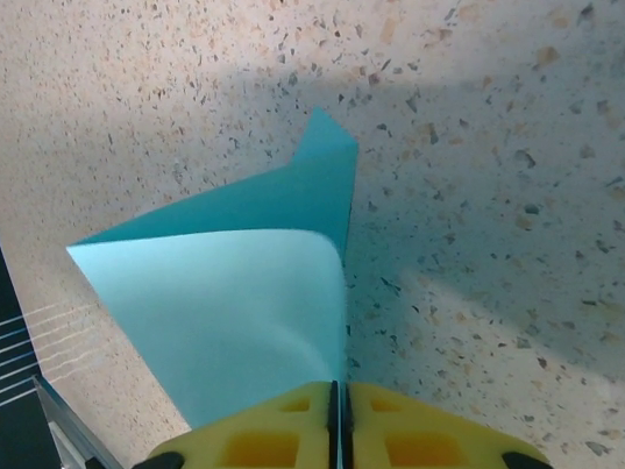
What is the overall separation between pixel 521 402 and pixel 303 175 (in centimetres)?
7.8

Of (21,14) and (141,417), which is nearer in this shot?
(21,14)

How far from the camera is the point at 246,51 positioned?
141mm

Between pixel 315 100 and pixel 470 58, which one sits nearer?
pixel 470 58

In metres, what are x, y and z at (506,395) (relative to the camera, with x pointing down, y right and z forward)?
(0.039, 0.048, 0.109)

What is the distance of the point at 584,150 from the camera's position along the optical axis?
0.269 ft

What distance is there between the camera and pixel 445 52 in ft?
0.315

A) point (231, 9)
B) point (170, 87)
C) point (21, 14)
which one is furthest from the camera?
point (21, 14)

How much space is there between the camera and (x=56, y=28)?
24.3 cm

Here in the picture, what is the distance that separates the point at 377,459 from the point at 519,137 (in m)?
0.066

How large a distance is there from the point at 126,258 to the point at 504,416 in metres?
0.102

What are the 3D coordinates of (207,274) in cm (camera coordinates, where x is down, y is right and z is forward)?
(1.0, -2.5, 11.2)

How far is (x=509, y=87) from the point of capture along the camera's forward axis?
0.089m

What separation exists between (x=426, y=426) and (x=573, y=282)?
1.79 inches

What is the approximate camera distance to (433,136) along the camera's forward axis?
104mm

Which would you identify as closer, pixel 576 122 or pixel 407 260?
pixel 576 122

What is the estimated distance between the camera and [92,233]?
0.295 metres

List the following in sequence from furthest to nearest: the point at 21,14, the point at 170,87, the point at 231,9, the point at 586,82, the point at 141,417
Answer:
the point at 141,417, the point at 21,14, the point at 170,87, the point at 231,9, the point at 586,82

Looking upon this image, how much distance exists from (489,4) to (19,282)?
23.17 inches

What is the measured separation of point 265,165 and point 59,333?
0.398 m

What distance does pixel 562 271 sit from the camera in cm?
9.1

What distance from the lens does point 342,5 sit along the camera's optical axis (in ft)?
0.366

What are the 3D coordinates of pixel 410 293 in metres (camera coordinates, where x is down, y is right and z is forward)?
(0.016, 0.026, 0.122)
